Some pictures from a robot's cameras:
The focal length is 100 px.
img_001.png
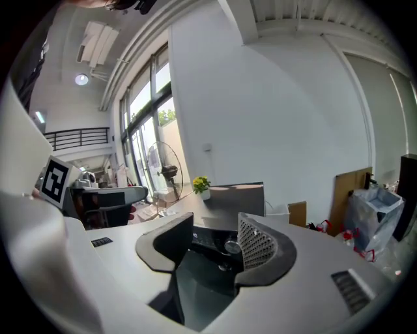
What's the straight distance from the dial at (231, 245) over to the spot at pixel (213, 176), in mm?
around 913 millimeters

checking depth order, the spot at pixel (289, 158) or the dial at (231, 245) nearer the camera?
the dial at (231, 245)

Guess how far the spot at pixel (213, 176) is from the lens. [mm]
around 1187 millimeters

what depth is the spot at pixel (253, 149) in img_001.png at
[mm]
around 925 millimeters

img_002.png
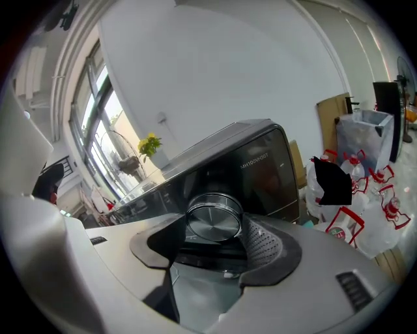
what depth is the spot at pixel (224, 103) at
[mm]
around 701 millimeters

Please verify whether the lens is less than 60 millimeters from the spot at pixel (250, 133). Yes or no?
no

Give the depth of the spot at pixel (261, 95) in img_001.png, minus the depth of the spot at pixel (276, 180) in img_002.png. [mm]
690 millimeters

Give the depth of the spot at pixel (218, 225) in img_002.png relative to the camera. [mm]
around 91 millimeters

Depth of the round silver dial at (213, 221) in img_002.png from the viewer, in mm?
around 90 millimeters

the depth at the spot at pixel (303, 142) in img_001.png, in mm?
around 703 millimeters

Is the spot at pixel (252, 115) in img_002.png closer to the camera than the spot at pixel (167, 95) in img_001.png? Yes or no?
yes

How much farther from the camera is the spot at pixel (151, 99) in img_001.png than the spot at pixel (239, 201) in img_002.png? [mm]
1736 millimeters

